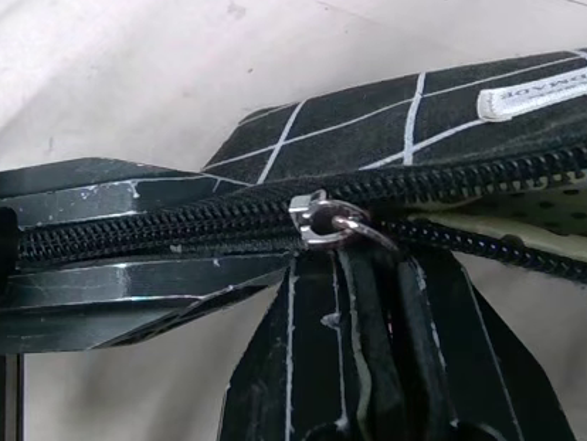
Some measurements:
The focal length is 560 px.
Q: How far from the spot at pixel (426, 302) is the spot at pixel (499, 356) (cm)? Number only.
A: 1.0
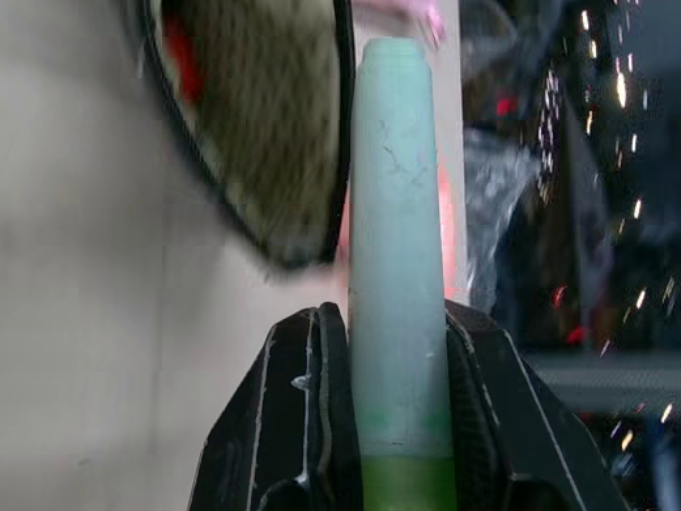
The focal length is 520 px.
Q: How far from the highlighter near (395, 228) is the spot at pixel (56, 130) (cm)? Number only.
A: 16.0
